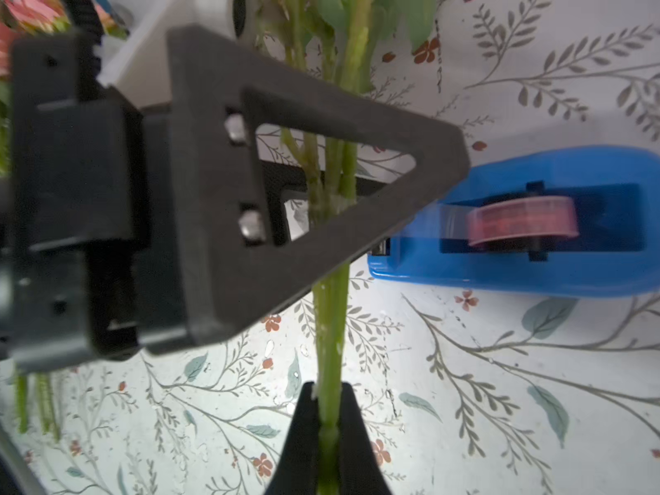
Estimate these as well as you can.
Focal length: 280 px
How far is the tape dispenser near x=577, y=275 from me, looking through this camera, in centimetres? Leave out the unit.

10.4

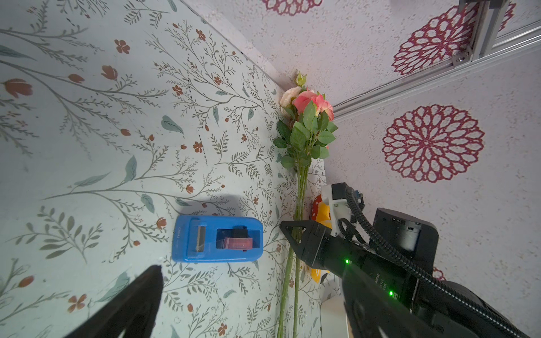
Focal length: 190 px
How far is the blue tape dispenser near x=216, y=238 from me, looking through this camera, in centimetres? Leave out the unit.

24.1

